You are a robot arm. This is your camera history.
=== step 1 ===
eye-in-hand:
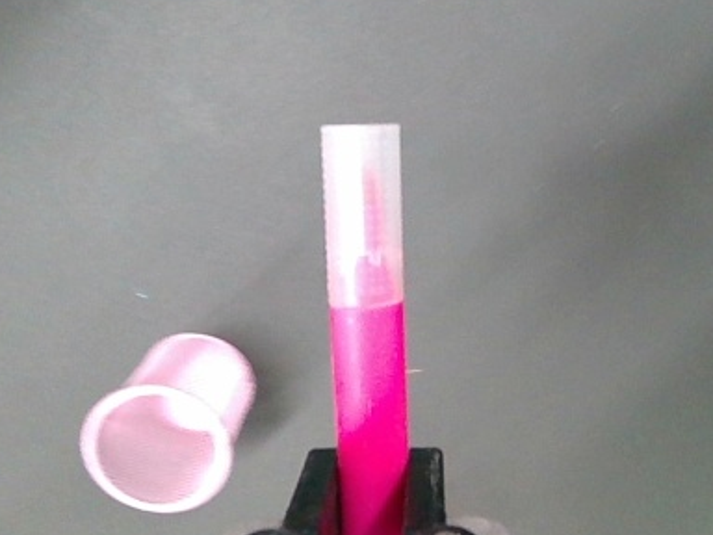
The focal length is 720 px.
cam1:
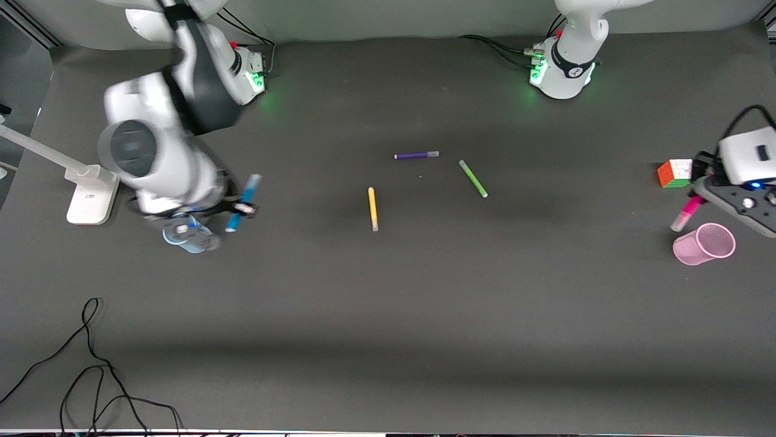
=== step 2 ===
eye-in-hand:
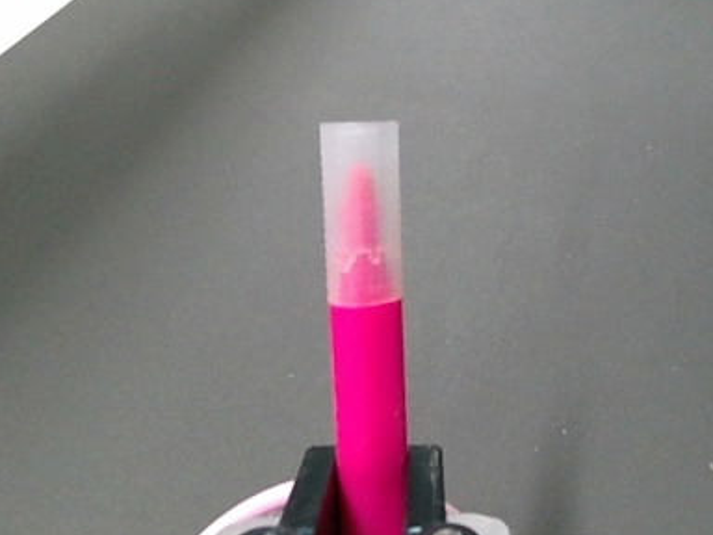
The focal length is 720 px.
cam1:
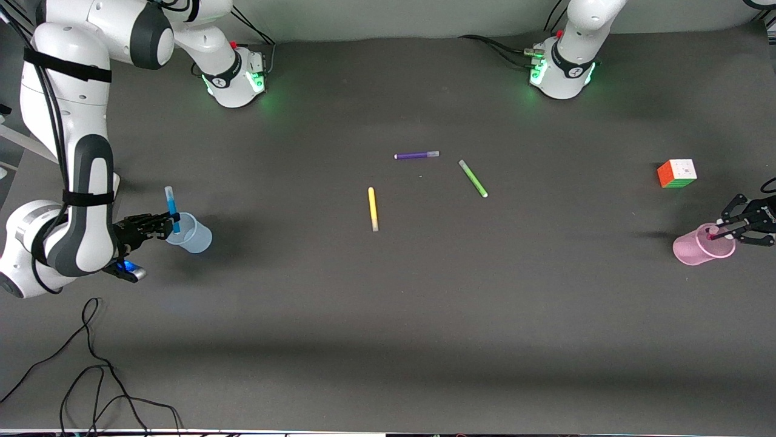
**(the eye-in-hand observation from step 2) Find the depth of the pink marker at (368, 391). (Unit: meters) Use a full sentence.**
The photo places the pink marker at (368, 391) at a depth of 0.146 m.

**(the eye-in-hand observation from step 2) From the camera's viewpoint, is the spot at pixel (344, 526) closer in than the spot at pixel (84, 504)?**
Yes

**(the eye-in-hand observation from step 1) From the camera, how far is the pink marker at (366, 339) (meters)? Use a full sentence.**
Seen from the camera, the pink marker at (366, 339) lies at a depth of 0.142 m.

